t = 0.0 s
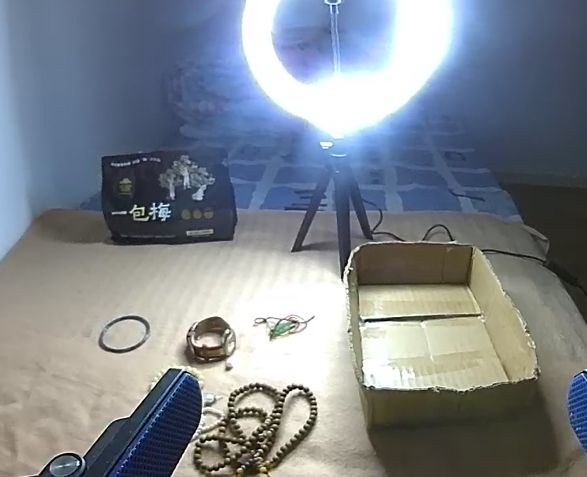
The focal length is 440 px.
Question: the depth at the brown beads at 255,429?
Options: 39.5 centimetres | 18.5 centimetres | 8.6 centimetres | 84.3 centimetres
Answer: 39.5 centimetres

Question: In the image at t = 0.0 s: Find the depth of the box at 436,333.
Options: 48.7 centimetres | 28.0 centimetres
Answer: 48.7 centimetres

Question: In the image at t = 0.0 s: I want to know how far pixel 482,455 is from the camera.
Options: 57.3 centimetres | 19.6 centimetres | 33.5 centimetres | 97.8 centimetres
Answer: 33.5 centimetres

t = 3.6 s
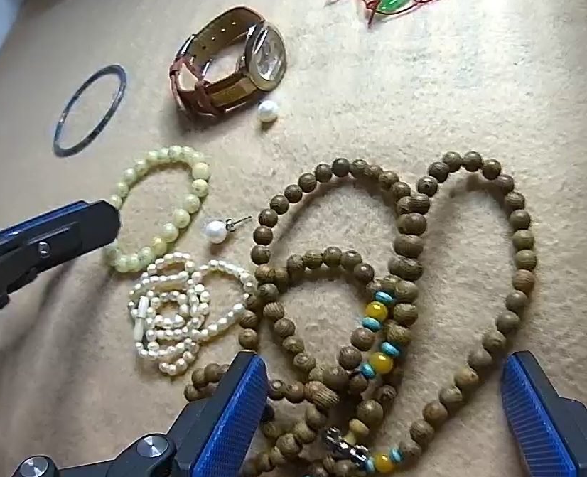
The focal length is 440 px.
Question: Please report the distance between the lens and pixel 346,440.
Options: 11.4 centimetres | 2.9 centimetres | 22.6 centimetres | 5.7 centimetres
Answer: 11.4 centimetres

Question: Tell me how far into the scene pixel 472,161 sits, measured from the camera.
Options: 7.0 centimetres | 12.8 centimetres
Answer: 12.8 centimetres

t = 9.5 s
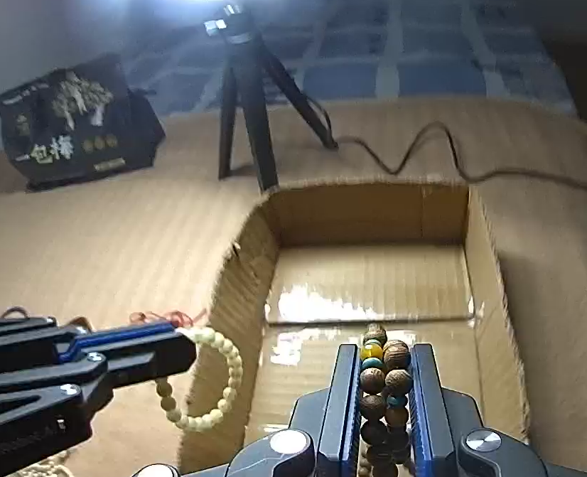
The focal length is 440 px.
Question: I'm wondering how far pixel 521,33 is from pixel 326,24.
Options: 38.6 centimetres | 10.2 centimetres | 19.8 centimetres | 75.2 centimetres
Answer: 38.6 centimetres

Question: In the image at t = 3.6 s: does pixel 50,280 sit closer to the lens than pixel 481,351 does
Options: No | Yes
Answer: No

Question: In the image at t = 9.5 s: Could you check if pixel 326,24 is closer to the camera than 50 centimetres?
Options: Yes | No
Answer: No

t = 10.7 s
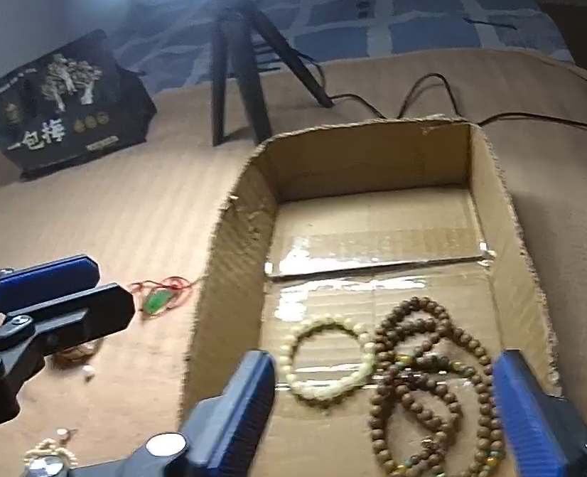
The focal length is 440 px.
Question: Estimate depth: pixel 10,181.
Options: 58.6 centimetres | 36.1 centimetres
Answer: 58.6 centimetres

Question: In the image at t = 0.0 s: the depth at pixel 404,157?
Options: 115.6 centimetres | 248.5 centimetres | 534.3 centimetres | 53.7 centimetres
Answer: 115.6 centimetres

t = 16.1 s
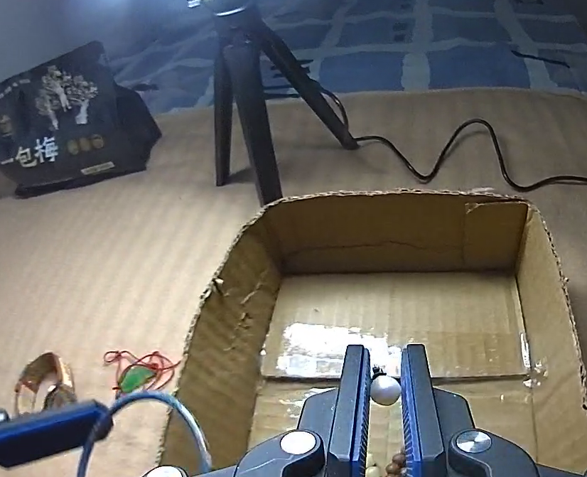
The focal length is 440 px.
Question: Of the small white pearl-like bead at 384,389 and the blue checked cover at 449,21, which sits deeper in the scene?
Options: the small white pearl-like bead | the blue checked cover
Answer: the blue checked cover

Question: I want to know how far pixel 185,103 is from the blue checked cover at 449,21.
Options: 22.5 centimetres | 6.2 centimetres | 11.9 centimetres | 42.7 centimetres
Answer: 42.7 centimetres

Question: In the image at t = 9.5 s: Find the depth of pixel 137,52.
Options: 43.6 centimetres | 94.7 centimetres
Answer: 94.7 centimetres

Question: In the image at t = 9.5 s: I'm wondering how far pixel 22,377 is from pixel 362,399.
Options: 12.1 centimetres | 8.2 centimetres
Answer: 12.1 centimetres

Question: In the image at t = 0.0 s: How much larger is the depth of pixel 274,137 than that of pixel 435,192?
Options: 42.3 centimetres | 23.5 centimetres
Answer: 42.3 centimetres

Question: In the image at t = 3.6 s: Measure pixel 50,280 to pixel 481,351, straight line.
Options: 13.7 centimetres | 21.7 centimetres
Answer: 21.7 centimetres

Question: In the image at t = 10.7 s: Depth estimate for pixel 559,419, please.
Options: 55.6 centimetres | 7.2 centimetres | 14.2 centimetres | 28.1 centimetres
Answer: 7.2 centimetres

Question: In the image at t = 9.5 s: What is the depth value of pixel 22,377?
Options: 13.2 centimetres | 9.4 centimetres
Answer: 13.2 centimetres

